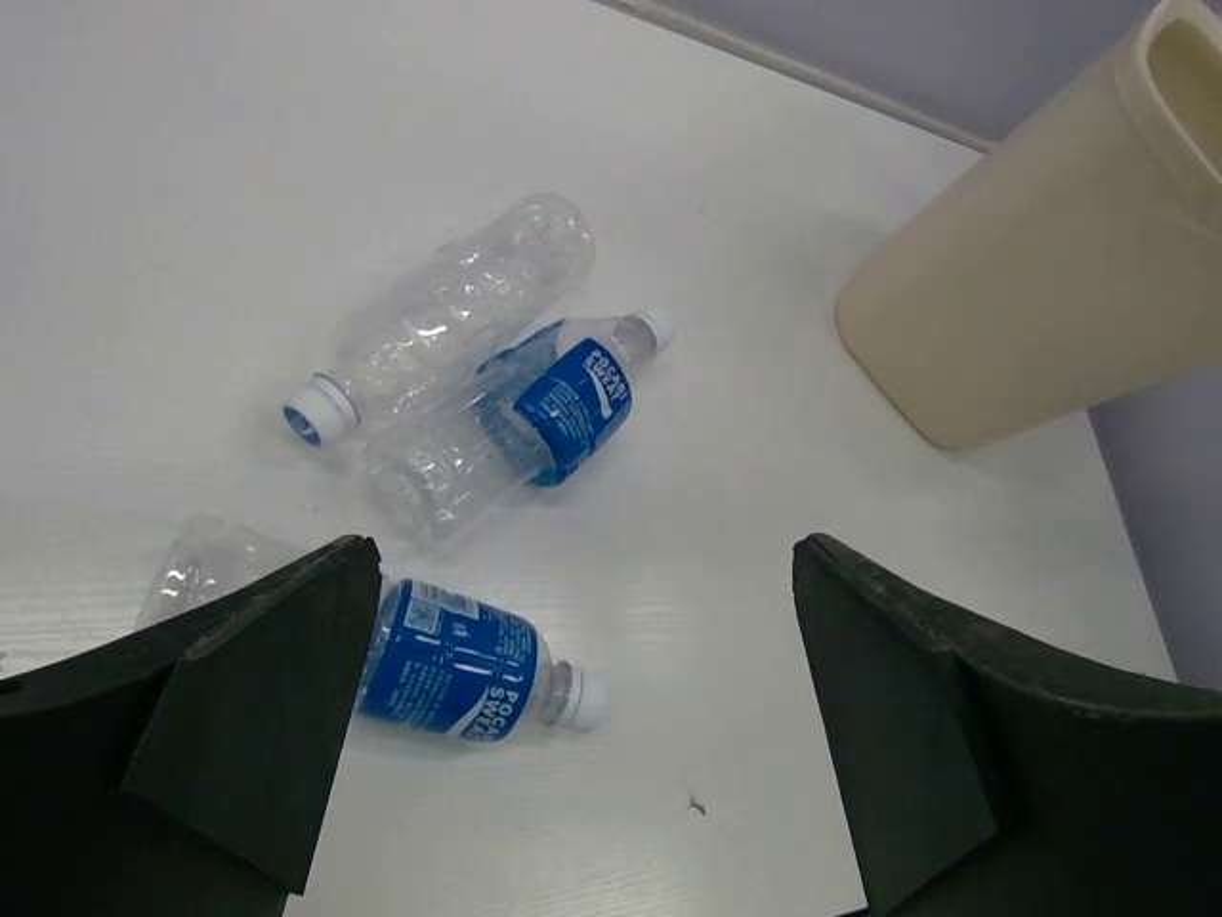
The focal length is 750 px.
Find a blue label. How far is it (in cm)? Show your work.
Location: (449, 660)
Opposite edges: (385, 648), (534, 681)
Size in pixels = √((534 - 385)² + (681 - 648)²) = 153 px
Physical size ≈ 6.8 cm
Depth = focal length · physical size / size in pixels = 750 · 6.8 / 153 = 33.3 cm
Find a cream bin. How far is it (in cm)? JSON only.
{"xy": [1041, 287], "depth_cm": 47.8}
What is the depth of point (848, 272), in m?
0.649
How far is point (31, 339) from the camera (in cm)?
34.6
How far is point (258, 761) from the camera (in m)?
0.101
